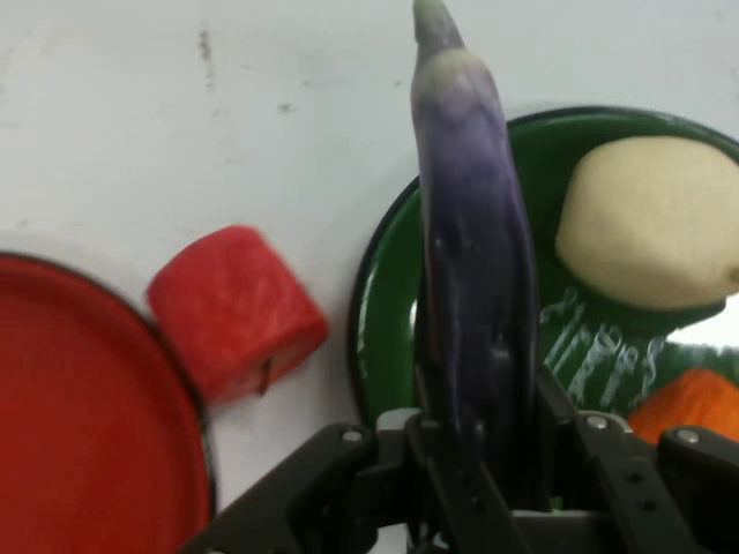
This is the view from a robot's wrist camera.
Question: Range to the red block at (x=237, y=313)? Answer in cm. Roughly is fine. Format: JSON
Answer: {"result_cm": 28}

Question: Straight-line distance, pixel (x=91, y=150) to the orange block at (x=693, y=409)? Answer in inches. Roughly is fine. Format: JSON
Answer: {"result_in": 12}

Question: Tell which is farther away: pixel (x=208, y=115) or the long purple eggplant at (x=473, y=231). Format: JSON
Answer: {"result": "pixel (x=208, y=115)"}

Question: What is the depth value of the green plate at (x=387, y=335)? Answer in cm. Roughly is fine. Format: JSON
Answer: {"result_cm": 31}

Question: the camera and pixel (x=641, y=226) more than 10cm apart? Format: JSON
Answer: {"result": true}

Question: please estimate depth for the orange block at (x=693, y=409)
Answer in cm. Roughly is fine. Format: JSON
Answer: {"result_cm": 27}

